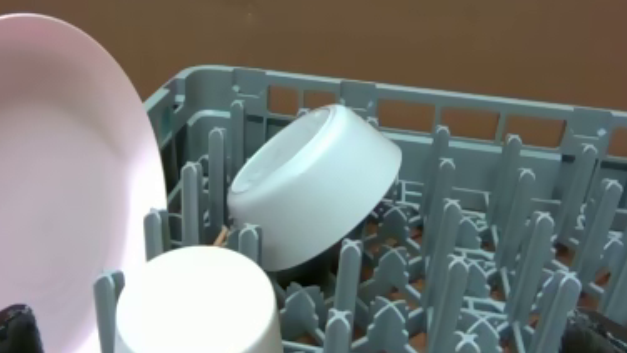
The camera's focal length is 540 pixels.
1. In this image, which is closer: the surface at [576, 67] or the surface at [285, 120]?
surface at [285, 120]
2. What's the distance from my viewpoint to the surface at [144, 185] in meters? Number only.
0.345
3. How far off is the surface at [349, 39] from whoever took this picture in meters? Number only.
0.576
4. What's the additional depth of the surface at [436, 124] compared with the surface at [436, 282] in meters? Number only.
0.108
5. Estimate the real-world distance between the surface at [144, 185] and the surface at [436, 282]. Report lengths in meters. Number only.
0.195
